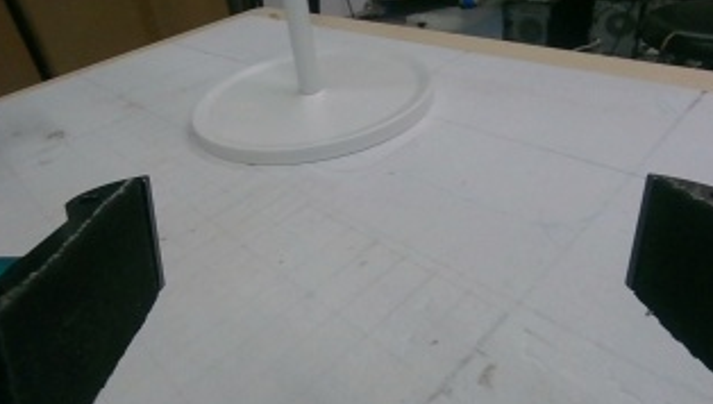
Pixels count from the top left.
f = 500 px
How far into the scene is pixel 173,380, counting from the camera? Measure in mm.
208 mm
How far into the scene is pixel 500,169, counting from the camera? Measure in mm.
305 mm
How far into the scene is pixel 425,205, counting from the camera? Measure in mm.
285 mm
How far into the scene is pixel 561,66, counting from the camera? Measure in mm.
420 mm
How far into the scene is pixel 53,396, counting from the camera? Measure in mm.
61 mm
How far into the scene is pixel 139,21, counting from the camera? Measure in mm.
1823 mm
